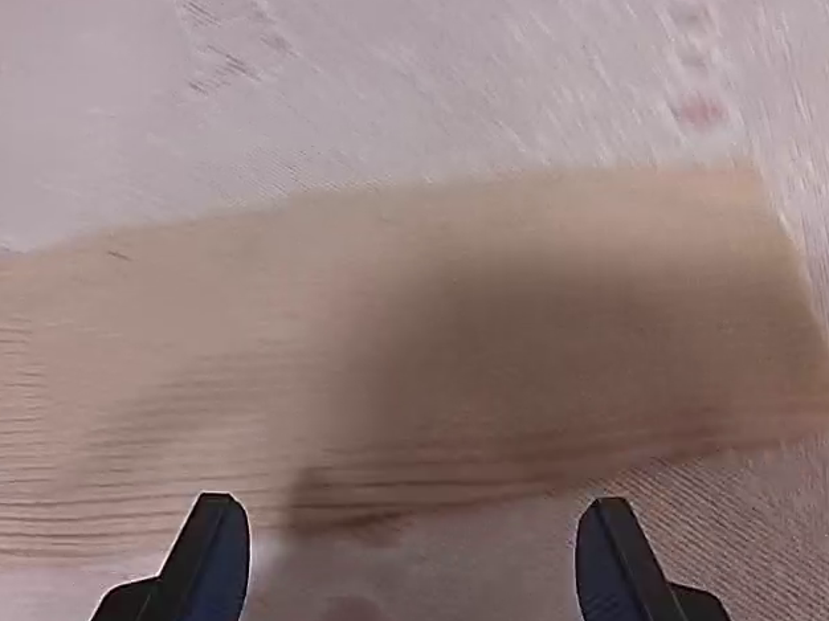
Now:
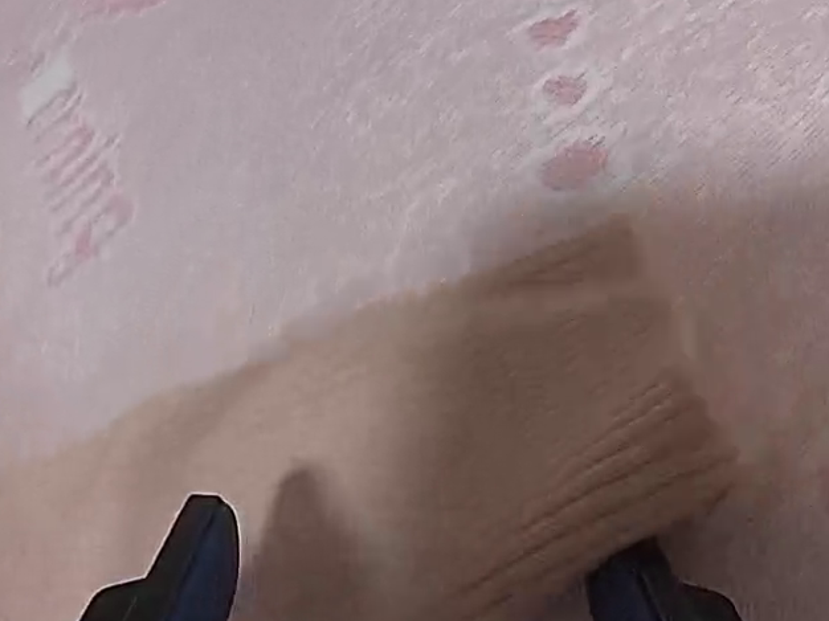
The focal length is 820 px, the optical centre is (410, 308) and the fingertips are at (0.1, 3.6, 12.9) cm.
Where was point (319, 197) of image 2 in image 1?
[478, 80]
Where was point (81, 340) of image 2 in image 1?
[225, 139]
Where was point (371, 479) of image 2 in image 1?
[519, 312]
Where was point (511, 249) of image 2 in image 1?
[647, 155]
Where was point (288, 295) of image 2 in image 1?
[444, 142]
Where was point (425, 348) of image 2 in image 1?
[579, 209]
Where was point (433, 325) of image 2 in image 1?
[587, 195]
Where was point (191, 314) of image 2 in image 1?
[349, 139]
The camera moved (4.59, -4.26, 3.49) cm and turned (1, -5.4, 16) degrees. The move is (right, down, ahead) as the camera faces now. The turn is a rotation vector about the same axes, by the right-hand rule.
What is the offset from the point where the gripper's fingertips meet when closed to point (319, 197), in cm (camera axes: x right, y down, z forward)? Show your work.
In image 1: (478, 80)
Lens distortion: small
Without the rotation = (478, 80) rotated by (-1, 5.4, -16) degrees = (491, 73)
Disparity in x = 491 - 319 = 172 px
Pixels from centre = 491 - 410 = 81 px
Depth = (focal length * move right - pixels from centre * move ahead) / disparity = (820 * 4.59 - 81 * 3.49) / 172 = (3763.8 - 282.69) / 172 = 3481.11 / 172 = 20.2 cm
Right of the camera = (x - centre x) * depth / focal length = (319 - 410) * 20.2 / 820 = -2.2 cm
Down from the camera = (y - centre y) * depth / focal length = (197 - 308) * 20.2 / 820 = -2.7 cm
From the fingertips = (right, down, depth) - fingertips = (-2.2, -2.7, 20.2) - (0.1, 3.6, 12.9) = (-2.3, -6.3, 7.3) cm
Is that point where the fingertips would close? no
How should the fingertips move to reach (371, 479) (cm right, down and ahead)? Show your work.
In image 1: (519, 312)
Lens distortion: small
Without the rotation = (519, 312) rotated by (-1, 5.4, -16) degrees = (597, 285)
Disparity in x = 597 - 371 = 226 px
Pixels from centre = 597 - 410 = 187 px
Depth = (focal length * move right - pixels from centre * move ahead) / disparity = (820 * 4.59 - 187 * 3.49) / 226 = (3763.8 - 652.63) / 226 = 3111.17 / 226 = 13.8 cm
Right of the camera = (x - centre x) * depth / focal length = (371 - 410) * 13.8 / 820 = -0.7 cm
Down from the camera = (y - centre y) * depth / focal length = (479 - 308) * 13.8 / 820 = 2.9 cm
From the fingertips = (right, down, depth) - fingertips = (-0.7, 2.9, 13.8) - (0.1, 3.6, 12.9) = (-0.8, -0.7, 0.9) cm
Is that point where the fingertips would close? maybe
